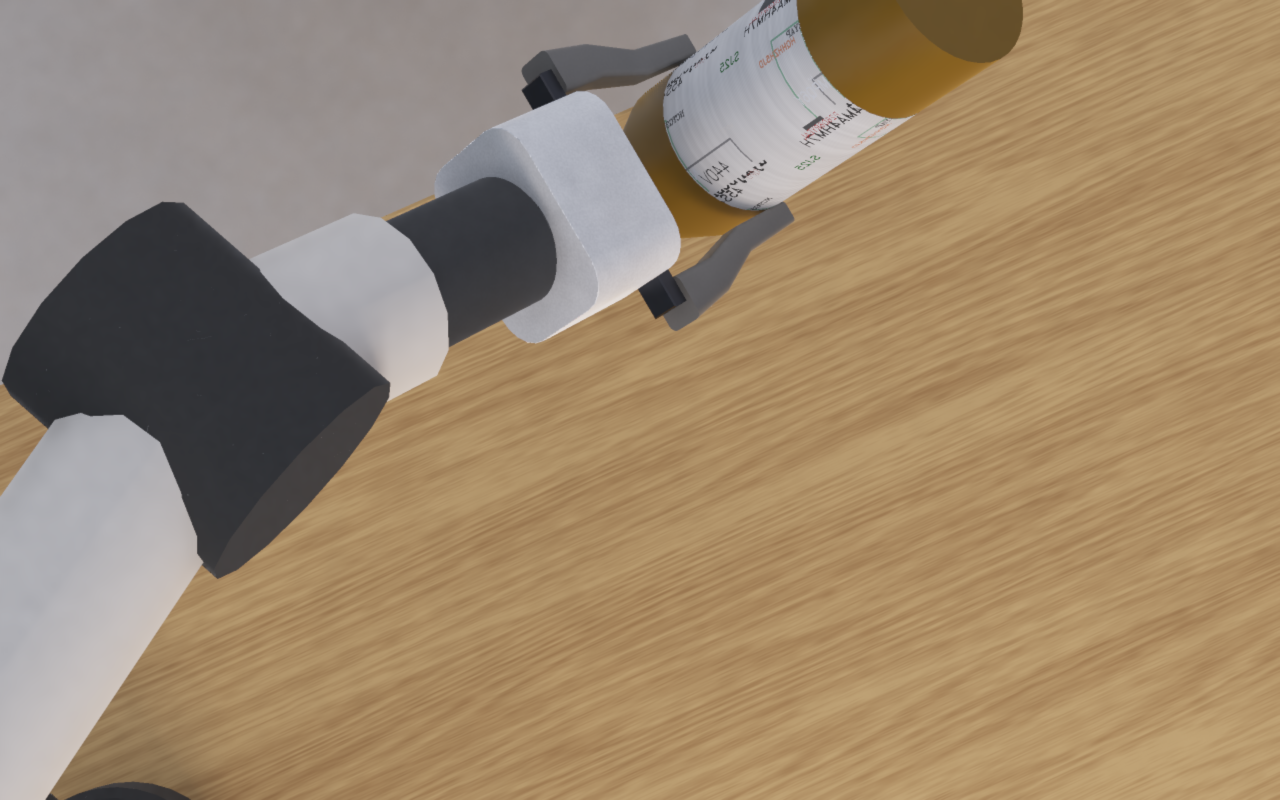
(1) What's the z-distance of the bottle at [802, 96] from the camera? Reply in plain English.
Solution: Depth: 66.6 cm.
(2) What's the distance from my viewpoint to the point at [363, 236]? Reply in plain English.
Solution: I'd say 60.3 cm.
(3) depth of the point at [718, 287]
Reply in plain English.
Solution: That's 69.5 cm.
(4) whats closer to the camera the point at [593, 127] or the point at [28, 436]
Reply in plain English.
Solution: The point at [593, 127] is the nearer one.
